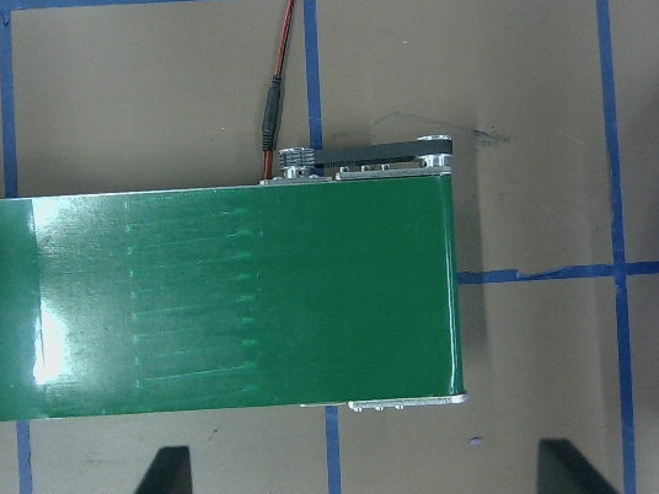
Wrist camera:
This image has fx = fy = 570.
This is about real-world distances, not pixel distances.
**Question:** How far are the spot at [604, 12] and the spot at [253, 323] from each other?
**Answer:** The vector from the spot at [604, 12] to the spot at [253, 323] has a length of 37.2 cm.

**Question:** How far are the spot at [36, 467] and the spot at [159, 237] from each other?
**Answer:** The vector from the spot at [36, 467] to the spot at [159, 237] has a length of 22.5 cm.

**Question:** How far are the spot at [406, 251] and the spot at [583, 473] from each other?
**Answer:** The vector from the spot at [406, 251] to the spot at [583, 473] has a length of 26.5 cm.

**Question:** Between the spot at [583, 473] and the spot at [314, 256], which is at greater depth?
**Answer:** Checking the spot at [583, 473] against the spot at [314, 256], the farther from the camera turns out to be the spot at [314, 256].

